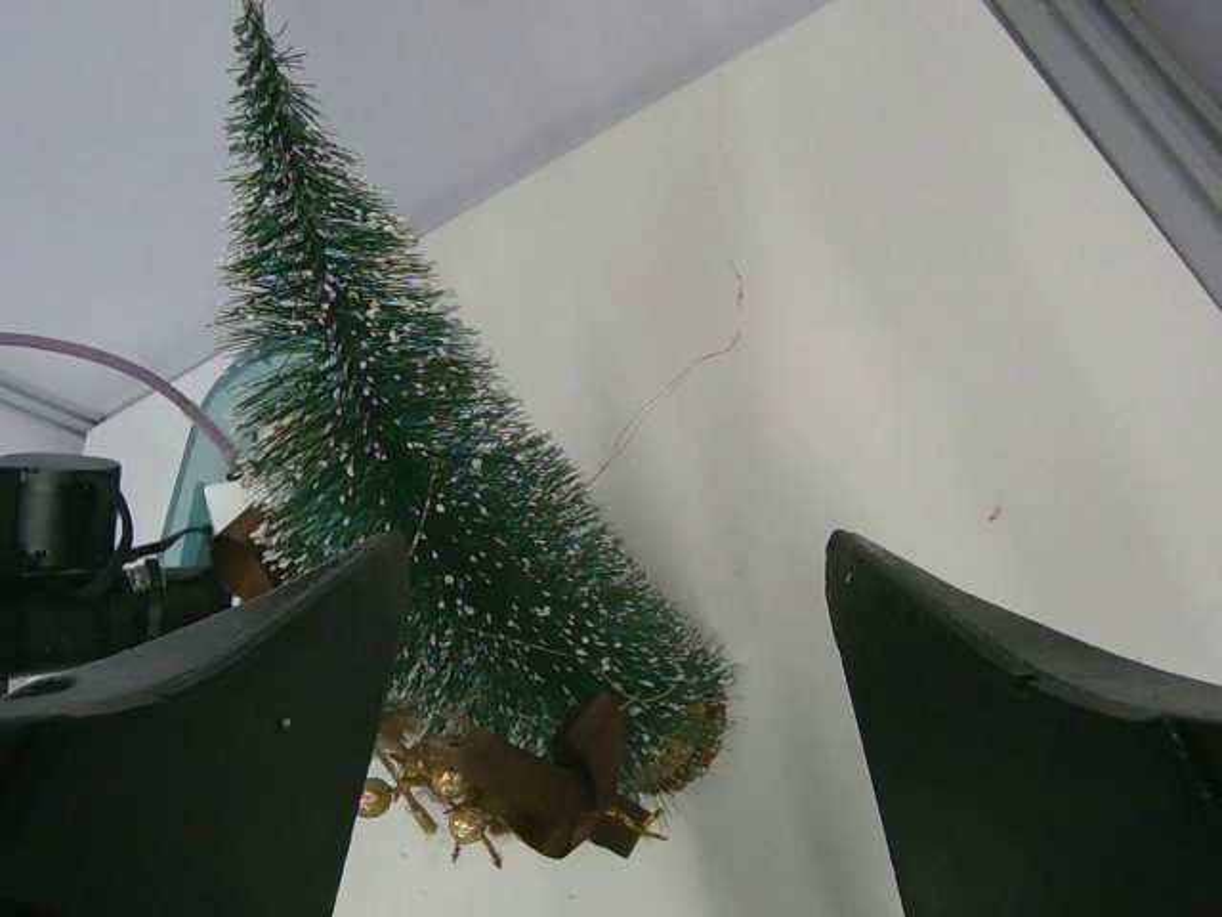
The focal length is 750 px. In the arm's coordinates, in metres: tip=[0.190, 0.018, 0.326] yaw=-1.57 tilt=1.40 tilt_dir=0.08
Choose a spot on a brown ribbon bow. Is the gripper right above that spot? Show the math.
Brown ribbon bow: at (562, 803)
Where the gripper would land: (897, 743)
Gap right in the picture ~ -0.073 m
Gap up in the picture ~ -0.039 m
Picture right, in the arm's axes = (cos(yaw), sin(yaw)) = (cos(-1.57), sin(-1.57)) = (0.001, -1.000)
Picture up, in the arm's axes = (-sin(yaw), cos(yaw)) = (1.000, 0.001)
Move = gap right * picture right + gap up * picture up = -0.073 * (0.001, -1.000) + (-0.039) * (1.000, 0.001) = (-0.039, 0.073) m
Goal = tip + move = (0.190, 0.018) + (-0.039, 0.073) = (0.151, 0.091) m
Length of the move = sqrt((-0.039)**2 + 0.073**2) = 0.083 m
Lined up (within 0.02 m)? 0.083 >= 0.02, so no
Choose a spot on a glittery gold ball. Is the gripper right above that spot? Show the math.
Glittery gold ball: at (468, 822)
Where the gripper would land: (897, 743)
Gap right in the picture ~ -0.108 m
Gap up in the picture ~ -0.044 m
Picture right, in the arm's axes = (cos(yaw), sin(yaw)) = (cos(-1.57), sin(-1.57)) = (0.001, -1.000)
Picture up, in the arm's axes = (-sin(yaw), cos(yaw)) = (1.000, 0.001)
Move = gap right * picture right + gap up * picture up = -0.108 * (0.001, -1.000) + (-0.044) * (1.000, 0.001) = (-0.044, 0.108) m
Goal = tip + move = (0.190, 0.018) + (-0.044, 0.108) = (0.146, 0.126) m
Length of the move = sqrt((-0.044)**2 + 0.108**2) = 0.117 m
Lined up (within 0.02 m)? 0.117 >= 0.02, so no
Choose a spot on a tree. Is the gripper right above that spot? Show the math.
Tree: at (392, 428)
Where the gripper would land: (897, 743)
Gap right in the picture ~ -0.065 m
Gap up in the picture ~ 0.045 m
Picture right, in the arm's axes = (cos(yaw), sin(yaw)) = (cos(-1.57), sin(-1.57)) = (0.001, -1.000)
Picture up, in the arm's axes = (-sin(yaw), cos(yaw)) = (1.000, 0.001)
Move = gap right * picture right + gap up * picture up = -0.065 * (0.001, -1.000) + 0.045 * (1.000, 0.001) = (0.045, 0.065) m
Goal = tip + move = (0.190, 0.018) + (0.045, 0.065) = (0.235, 0.083) m
Length of the move = sqrt(0.045**2 + 0.065**2) = 0.079 m
Lined up (within 0.02 m)? 0.079 >= 0.02, so no
